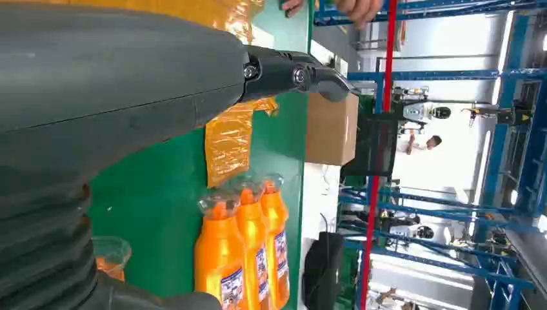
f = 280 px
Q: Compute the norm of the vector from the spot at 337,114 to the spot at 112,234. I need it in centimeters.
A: 64.2 cm or so.
